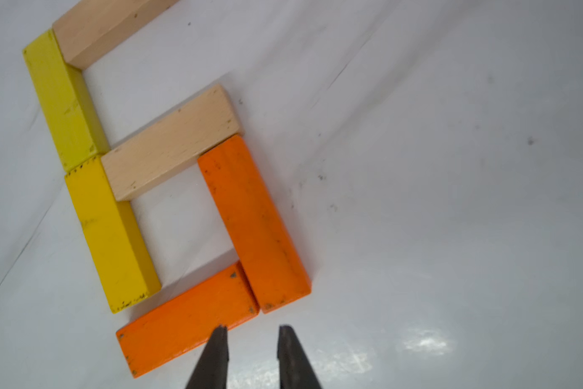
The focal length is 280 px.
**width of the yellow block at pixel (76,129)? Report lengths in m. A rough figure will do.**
0.03 meters

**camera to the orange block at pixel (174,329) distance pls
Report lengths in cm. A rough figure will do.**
16 centimeters

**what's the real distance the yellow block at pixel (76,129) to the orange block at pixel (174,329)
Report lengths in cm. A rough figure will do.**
13 centimeters

